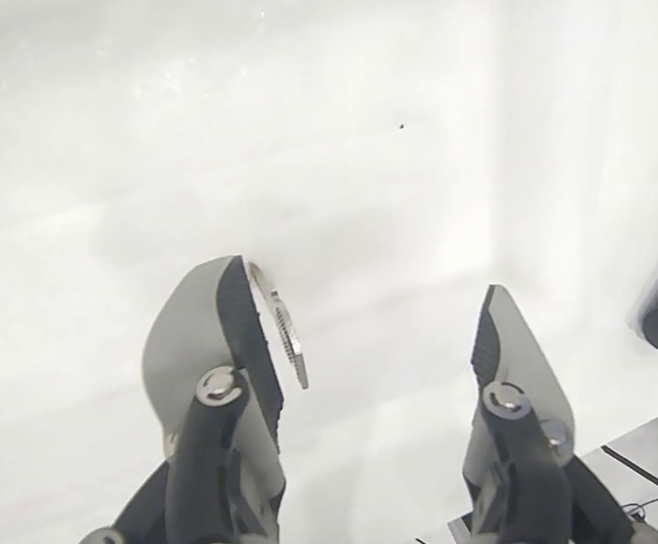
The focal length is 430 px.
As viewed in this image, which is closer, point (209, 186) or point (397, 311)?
point (209, 186)

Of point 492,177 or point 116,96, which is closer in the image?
point 116,96

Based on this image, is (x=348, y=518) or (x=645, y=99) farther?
(x=348, y=518)

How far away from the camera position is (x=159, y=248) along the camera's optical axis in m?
0.16

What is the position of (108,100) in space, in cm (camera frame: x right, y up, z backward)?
(-6.7, 5.2, -13.7)

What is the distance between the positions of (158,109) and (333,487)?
0.22 meters

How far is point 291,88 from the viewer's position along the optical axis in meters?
0.15

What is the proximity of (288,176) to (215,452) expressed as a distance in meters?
0.11

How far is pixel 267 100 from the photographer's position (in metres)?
0.15

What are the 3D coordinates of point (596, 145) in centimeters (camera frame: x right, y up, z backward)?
(12.3, 5.8, -18.6)

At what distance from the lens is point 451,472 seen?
28.3 cm

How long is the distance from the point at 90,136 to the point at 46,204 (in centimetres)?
2.7

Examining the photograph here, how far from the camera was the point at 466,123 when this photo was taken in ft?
0.55

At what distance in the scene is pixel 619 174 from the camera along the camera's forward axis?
0.20 meters

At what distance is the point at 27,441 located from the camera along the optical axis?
186 millimetres

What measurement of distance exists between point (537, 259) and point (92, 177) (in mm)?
196

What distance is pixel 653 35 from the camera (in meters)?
0.17

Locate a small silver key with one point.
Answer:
(286, 335)
